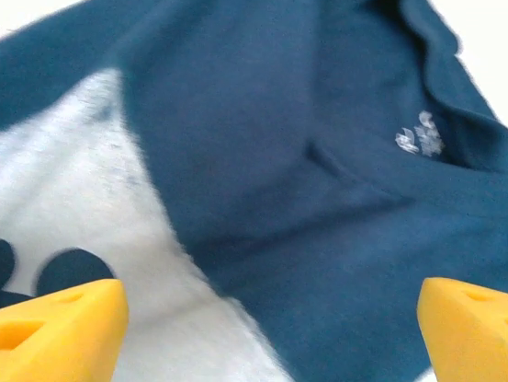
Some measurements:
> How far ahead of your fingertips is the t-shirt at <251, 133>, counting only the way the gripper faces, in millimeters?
The forward offset of the t-shirt at <251, 133> from the gripper's fingertips along the approach axis is 87 millimeters.
